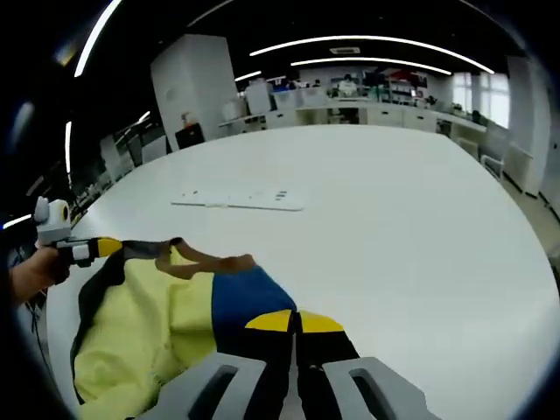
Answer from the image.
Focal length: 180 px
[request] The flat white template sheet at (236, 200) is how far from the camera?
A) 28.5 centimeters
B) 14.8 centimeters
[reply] A
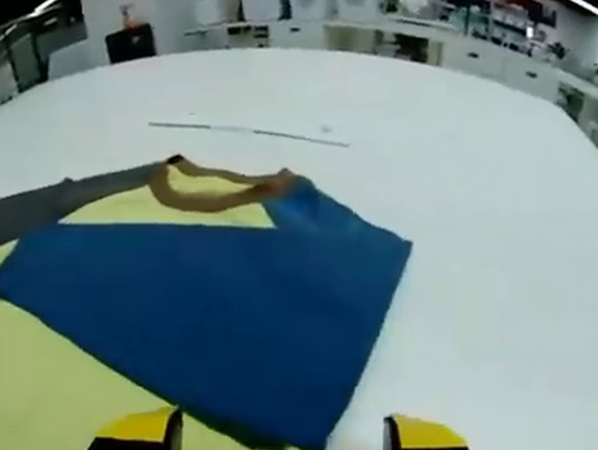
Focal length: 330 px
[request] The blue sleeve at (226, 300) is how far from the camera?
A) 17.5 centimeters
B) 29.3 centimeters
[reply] A
